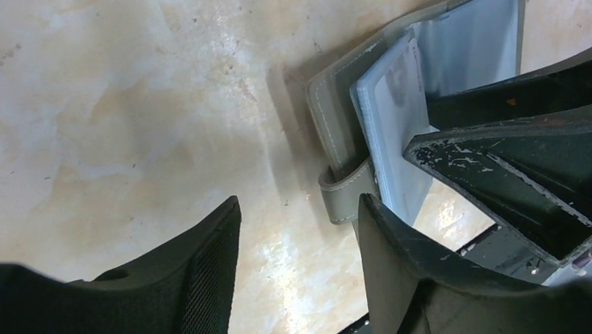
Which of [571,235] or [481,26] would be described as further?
[481,26]

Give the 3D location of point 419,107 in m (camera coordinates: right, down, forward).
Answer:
(0.064, -0.031, 0.195)

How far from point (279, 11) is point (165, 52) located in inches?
1.95

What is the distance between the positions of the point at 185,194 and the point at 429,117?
136 mm

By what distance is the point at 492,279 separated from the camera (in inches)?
2.77

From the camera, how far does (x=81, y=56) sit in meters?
0.124

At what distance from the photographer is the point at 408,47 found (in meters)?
0.176

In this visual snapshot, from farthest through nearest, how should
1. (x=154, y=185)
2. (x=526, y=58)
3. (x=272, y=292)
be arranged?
1. (x=526, y=58)
2. (x=272, y=292)
3. (x=154, y=185)

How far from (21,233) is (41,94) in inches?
1.93

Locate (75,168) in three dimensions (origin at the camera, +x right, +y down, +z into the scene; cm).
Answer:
(-7.7, 0.0, 13.4)

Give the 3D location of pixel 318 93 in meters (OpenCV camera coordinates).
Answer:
(0.009, -0.031, 0.158)

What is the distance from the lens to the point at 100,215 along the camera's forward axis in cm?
14.4

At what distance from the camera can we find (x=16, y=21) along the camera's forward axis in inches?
4.42

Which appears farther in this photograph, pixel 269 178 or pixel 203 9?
pixel 269 178

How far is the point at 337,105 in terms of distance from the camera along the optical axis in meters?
0.166

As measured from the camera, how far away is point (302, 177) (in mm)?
189

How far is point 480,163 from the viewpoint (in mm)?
164

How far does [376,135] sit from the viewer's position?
0.523 feet

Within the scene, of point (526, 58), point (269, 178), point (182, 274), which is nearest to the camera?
point (182, 274)

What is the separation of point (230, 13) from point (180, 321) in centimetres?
11.4

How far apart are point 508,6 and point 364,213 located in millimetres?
155

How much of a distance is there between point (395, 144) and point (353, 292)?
11.3 cm

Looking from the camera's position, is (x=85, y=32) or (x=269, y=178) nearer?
(x=85, y=32)
